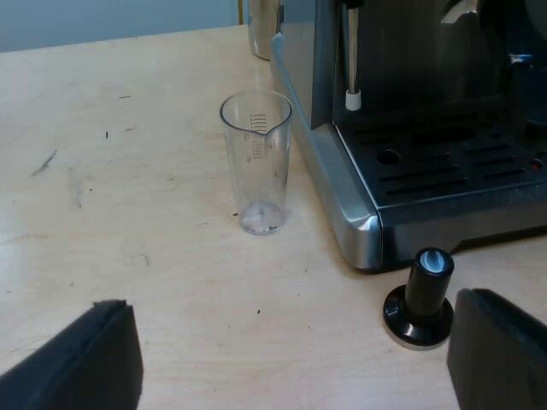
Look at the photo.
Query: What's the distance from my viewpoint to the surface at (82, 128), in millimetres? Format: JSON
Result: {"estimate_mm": 547}
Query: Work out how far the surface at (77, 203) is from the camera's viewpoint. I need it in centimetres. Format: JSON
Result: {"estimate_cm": 46.9}
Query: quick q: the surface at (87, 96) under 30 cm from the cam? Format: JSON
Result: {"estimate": false}
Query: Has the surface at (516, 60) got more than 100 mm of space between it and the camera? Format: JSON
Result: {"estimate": true}
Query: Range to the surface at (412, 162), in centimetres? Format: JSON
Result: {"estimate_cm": 41.6}
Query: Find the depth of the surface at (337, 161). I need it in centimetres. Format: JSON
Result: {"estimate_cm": 42.5}
